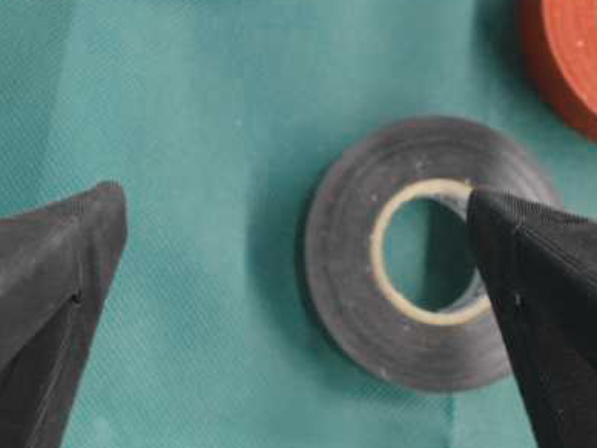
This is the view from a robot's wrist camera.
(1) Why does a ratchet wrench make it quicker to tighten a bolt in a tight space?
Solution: It turns the bolt in one direction and swings back freely, so you don't have to lift it off and reset it after each stroke.
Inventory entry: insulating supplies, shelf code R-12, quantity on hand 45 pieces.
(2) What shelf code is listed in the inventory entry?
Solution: The shelf code listed is R-12.
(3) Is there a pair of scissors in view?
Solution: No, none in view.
(4) Please determine how far apart the point at <485, 399> and the point at <494, 123> are. Measure in m.
Solution: 0.075 meters
(5) Distance of the point at <494, 123> from the lens? Measure in m.
Solution: 0.272 meters
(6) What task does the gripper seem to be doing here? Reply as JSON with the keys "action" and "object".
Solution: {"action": "reaching to grasp", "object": "black tape roll"}
(7) distance from camera to the black tape roll seen at <435, 250>? Measure in m.
Solution: 0.266 meters
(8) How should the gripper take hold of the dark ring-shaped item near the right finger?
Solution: Move the right finger clear of the ring first, then close gently on its outer edge so it isn't squashed out of shape.
(9) What is the direct line distance between the point at <352, 180> and the black tape roll seen at <435, 250>? Measure in m.
Solution: 0.036 meters
